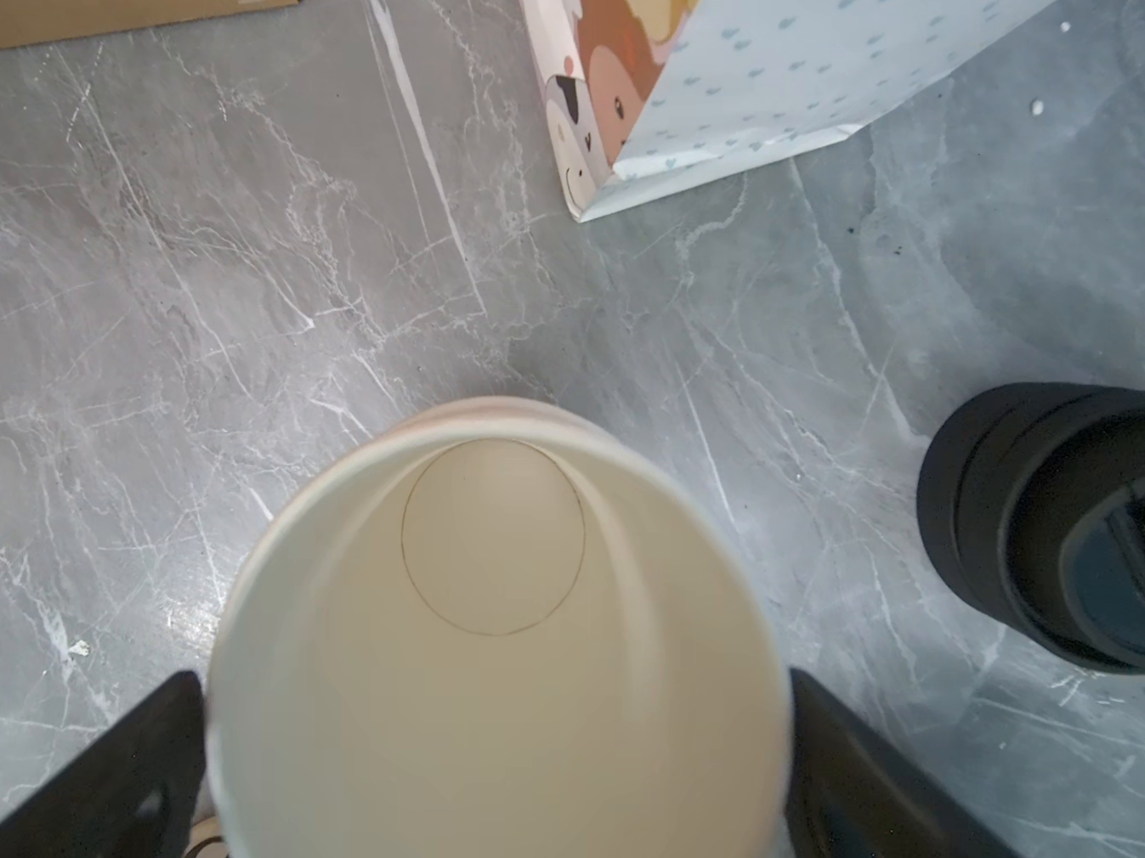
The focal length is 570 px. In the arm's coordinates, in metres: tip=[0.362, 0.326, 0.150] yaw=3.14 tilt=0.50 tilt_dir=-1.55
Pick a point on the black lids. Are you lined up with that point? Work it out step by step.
Black lids: at (1112, 527)
Spot straight below the gripper: (496, 525)
Offset right in the image ≈ 0.192 m
Offset up in the image ≈ 0.011 m
Image right, in the arm's axes = (cos(yaw), sin(yaw)) = (cos(3.14), sin(3.14)) = (-1.000, 0.002)
Image up, in the arm's axes = (-sin(yaw), cos(yaw)) = (-0.002, -1.000)
Move = offset right × image right + offset up × image up = 0.192 × (-1.000, 0.002) + 0.011 × (-0.002, -1.000) = (-0.192, -0.011) m
Goal = tip + move = (0.362, 0.326) + (-0.192, -0.011) = (0.170, 0.315) m
Length of the move = √((-0.192)² + (-0.011)²) = 0.192 m
Lined up (within 0.02 m)? 0.192 ≥ 0.02, so no
